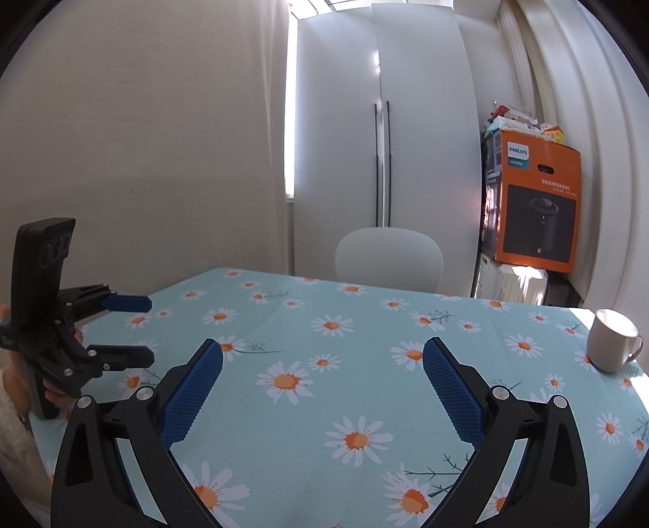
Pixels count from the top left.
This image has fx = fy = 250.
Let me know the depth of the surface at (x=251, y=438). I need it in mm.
Estimated at 174 mm.
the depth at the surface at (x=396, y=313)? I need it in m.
Somewhere near 0.403 m.
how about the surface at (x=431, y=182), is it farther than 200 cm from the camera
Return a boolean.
false
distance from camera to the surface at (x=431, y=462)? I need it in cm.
It's roughly 14.1 cm from the lens.
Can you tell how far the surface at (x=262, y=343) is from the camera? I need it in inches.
Looks like 12.7 in.
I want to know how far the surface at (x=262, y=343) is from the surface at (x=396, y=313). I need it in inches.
The distance is about 8.7 in.
